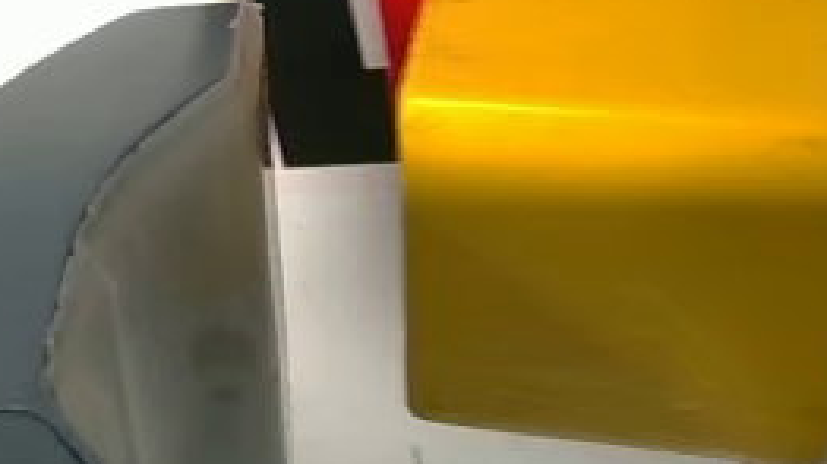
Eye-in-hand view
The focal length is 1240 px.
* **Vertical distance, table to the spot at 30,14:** 0 millimetres
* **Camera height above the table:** 167 millimetres
